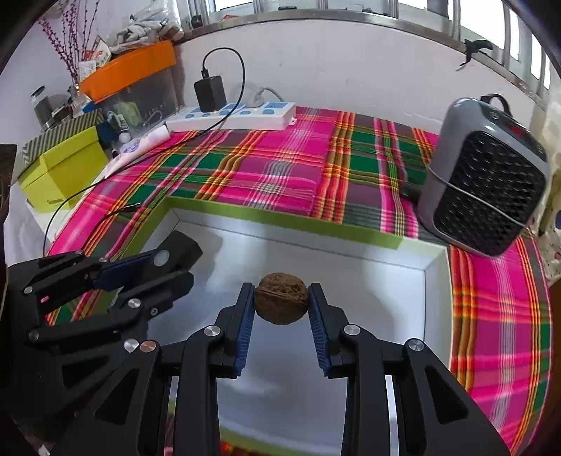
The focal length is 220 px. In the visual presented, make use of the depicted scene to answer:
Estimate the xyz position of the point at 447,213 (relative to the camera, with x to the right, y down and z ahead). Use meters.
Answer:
(0.137, -0.018, 0.136)

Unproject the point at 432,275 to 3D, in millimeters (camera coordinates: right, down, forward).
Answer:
(116, 30, 131)

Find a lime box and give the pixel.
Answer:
(60,168)

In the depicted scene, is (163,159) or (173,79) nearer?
(163,159)

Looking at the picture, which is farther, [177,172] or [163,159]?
[163,159]

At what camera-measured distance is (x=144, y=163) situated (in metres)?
0.296

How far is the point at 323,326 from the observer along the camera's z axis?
0.081m

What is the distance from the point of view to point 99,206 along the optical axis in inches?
9.57

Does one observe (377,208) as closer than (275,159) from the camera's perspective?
Yes

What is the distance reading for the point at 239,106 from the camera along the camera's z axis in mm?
330

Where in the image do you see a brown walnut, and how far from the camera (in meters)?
[281, 298], 0.104 meters

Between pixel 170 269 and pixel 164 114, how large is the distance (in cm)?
50.8

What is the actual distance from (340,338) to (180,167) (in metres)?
0.287

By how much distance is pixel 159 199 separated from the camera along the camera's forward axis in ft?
0.757

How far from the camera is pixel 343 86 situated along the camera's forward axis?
1.160 feet

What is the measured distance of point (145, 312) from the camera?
89mm

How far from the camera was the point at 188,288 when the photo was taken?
0.127 m

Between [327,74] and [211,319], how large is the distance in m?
0.463

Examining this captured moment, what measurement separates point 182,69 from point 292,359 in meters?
0.642
